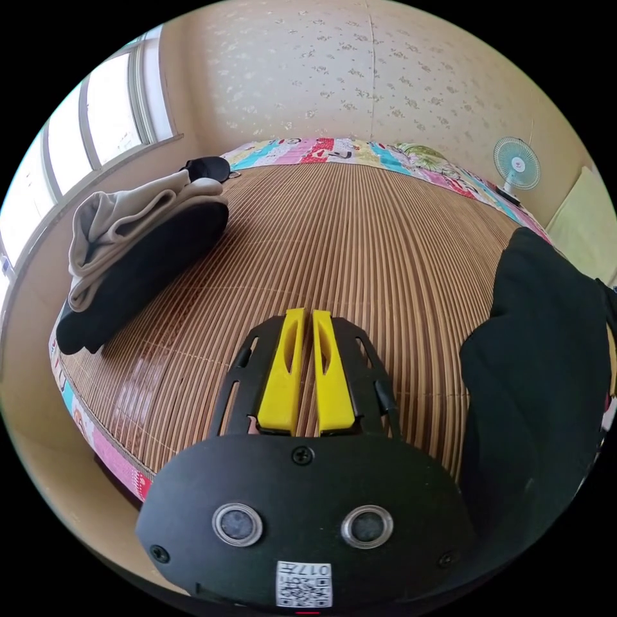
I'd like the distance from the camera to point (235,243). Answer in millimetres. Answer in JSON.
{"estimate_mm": 259}
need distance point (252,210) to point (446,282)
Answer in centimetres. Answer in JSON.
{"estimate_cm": 36.4}
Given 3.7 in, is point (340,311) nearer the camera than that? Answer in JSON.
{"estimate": false}
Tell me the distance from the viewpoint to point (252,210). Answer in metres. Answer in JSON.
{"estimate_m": 0.320}
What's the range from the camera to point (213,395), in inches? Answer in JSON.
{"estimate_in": 5.6}
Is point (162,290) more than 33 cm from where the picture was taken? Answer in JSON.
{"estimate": false}
